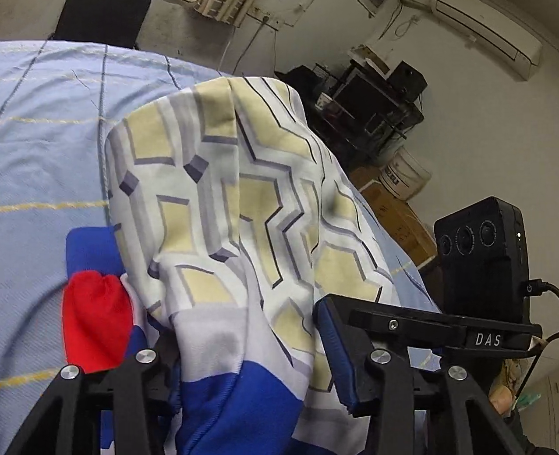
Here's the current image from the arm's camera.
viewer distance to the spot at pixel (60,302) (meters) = 0.139
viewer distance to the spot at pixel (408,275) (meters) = 0.463
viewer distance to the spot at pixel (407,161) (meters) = 1.368
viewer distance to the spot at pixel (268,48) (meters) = 1.366
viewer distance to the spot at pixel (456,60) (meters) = 1.227
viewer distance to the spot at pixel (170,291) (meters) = 0.093
